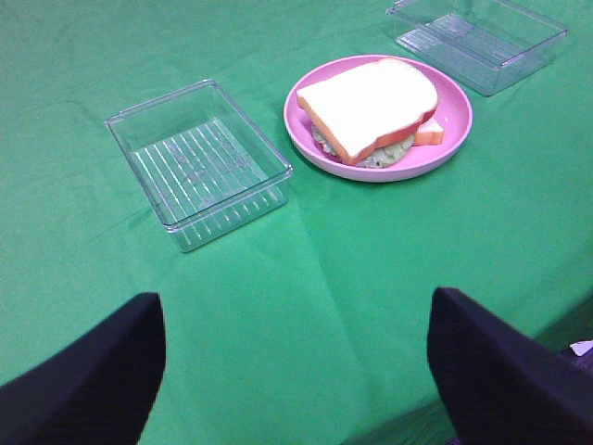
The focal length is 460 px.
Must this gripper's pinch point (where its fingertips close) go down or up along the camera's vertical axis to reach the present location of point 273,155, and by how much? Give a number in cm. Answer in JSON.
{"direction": "up", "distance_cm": 7.9}

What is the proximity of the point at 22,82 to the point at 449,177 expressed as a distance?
590mm

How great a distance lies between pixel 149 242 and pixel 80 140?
197mm

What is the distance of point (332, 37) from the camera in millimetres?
685

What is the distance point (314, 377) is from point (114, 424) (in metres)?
0.29

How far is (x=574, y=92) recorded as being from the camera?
0.57m

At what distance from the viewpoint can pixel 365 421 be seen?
1.100 feet

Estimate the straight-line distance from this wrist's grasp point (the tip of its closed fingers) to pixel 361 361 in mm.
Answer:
265

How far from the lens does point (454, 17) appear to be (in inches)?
27.55

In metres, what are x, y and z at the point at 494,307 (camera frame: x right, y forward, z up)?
(0.168, 0.388, -0.088)

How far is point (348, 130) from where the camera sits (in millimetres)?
479

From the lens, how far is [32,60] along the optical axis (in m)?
0.69

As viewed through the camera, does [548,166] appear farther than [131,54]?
No

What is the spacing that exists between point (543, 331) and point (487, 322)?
0.33m

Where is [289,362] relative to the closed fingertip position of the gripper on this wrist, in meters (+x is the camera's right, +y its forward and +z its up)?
(-0.004, 0.245, -0.096)

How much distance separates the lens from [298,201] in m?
0.48

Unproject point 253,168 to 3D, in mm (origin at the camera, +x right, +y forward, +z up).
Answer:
(-46, 509, 38)

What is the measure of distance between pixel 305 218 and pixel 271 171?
6.3 cm

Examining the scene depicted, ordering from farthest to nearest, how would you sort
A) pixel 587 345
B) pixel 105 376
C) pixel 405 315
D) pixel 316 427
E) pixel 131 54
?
pixel 131 54 > pixel 587 345 > pixel 405 315 > pixel 316 427 > pixel 105 376

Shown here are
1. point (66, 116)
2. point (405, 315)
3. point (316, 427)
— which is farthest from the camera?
point (66, 116)

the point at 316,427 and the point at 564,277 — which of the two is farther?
the point at 564,277

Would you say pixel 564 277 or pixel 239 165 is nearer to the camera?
pixel 564 277

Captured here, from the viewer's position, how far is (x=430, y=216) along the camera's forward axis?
453 mm

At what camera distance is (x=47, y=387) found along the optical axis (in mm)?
75

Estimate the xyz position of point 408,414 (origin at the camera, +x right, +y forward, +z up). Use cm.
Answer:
(8.3, 34.0, -15.6)

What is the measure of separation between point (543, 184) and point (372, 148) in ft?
0.58

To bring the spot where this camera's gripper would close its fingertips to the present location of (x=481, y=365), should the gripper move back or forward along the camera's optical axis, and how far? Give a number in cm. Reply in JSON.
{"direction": "back", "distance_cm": 2.8}
